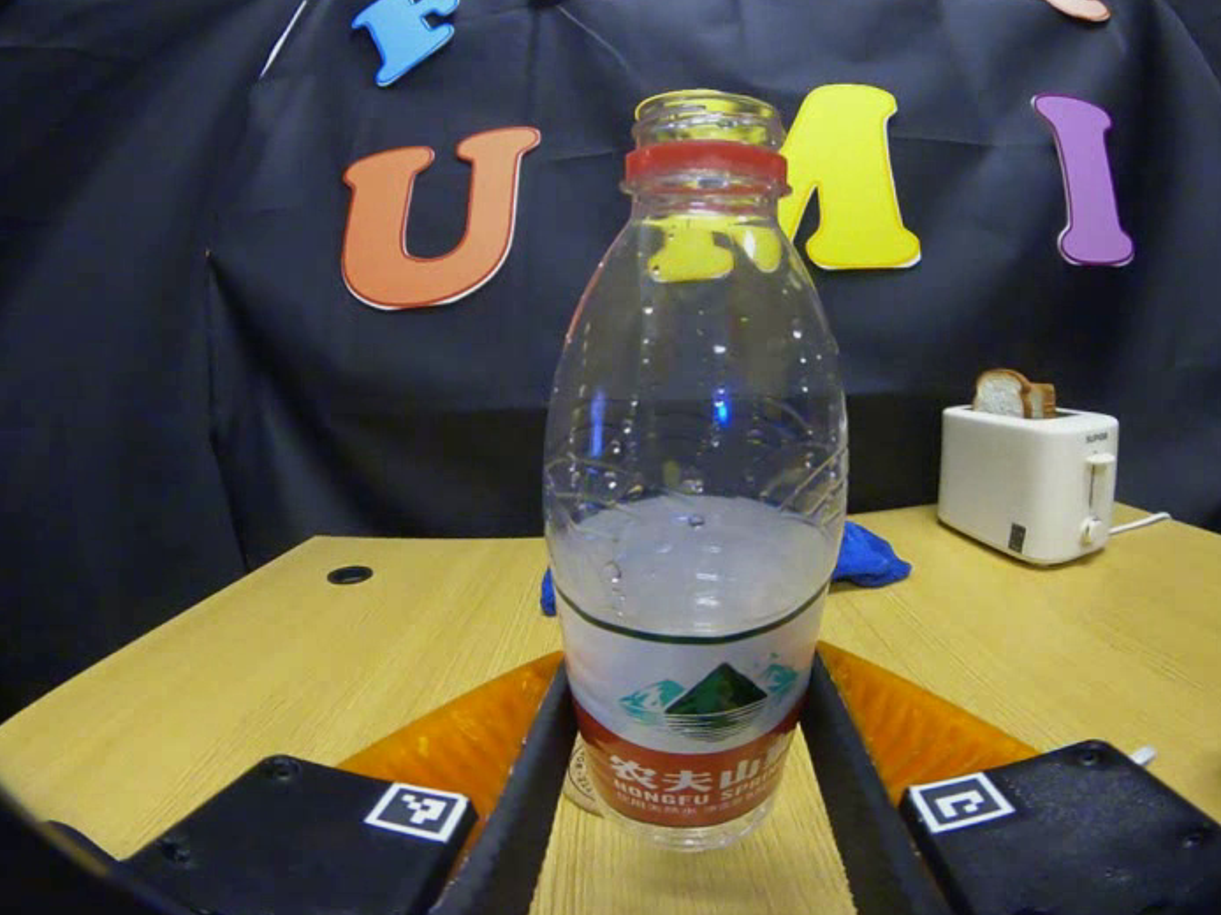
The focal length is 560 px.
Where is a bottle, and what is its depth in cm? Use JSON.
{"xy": [692, 460], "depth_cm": 8.9}
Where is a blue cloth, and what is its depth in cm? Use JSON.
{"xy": [873, 565], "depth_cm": 46.5}
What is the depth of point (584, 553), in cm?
9.6
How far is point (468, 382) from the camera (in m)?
0.65
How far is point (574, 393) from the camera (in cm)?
9.6
